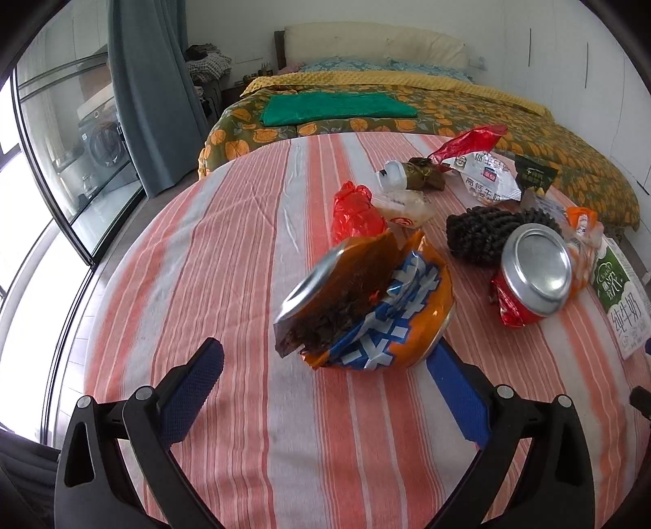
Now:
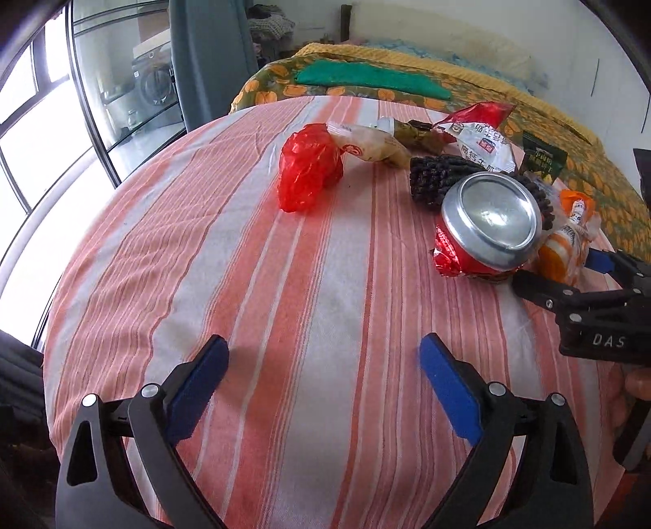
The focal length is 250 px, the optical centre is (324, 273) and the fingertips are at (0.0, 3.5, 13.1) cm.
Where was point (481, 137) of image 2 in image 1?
[483, 167]
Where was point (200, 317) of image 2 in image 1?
[313, 439]
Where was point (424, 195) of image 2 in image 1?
[469, 254]
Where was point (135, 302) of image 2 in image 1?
[214, 440]
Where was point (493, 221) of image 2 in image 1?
[542, 276]
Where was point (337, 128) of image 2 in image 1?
[383, 201]
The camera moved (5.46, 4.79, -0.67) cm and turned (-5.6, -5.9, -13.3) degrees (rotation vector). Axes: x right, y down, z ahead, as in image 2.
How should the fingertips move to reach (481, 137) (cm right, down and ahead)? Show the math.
In image 1: (483, 167)
Lens distortion: too large to triangulate
Depth ≈ 18.4 cm
Right of the camera ≈ 15.6 cm
Down from the camera ≈ -13.5 cm
From the fingertips = (right, down, depth) - fingertips = (15.6, -13.5, 18.4) - (0.0, 3.5, 13.1) = (15.6, -17.0, 5.3) cm
Would closing now pinch that exact spot? no
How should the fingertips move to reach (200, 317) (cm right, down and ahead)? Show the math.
In image 1: (313, 439)
Lens distortion: noticeable, but triangulation still works here
With the camera's turn undone = (313, 439) rotated by (5.6, 5.9, 13.3) degrees = (306, 402)
Parallax in x = 306 - 200 = 106 px
Pixels from centre = 306 - 324 = -18 px
Depth = (focal length · move right - pixels from centre · move ahead) / parallax = (250 · 5.46 - (-18) · (-0.67)) / 106 = (1365 - 12.06) / 106 = 1352.94 / 106 = 12.8 cm
Right of the camera ≈ -7.1 cm
Down from the camera ≈ 2.5 cm
From the fingertips = (right, down, depth) - fingertips = (-7.1, 2.5, 12.8) - (0.0, 3.5, 13.1) = (-7.1, -1.0, -0.3) cm
Would closing now pinch that exact spot? no
